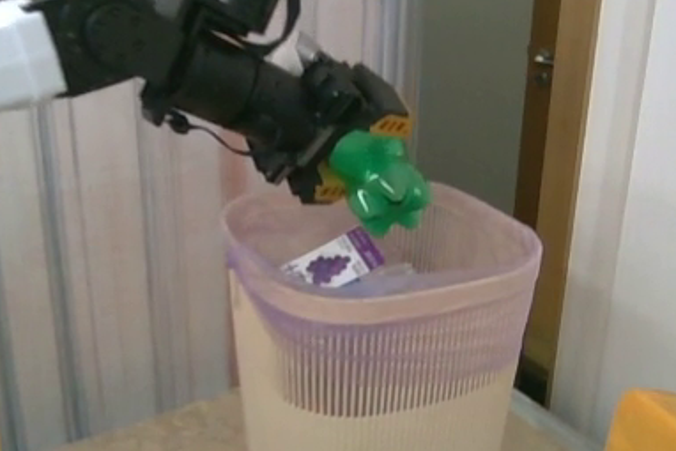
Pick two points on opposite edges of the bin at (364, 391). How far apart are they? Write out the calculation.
Physical size ≈ 23.4 cm
Edge pixels: (240, 399), (513, 383)
Size in the image = √((513 - 240)² + (399 - 383)²) = 273 px
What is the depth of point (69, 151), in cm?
77.1
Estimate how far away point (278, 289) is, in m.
0.500
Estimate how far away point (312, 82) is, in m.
0.497
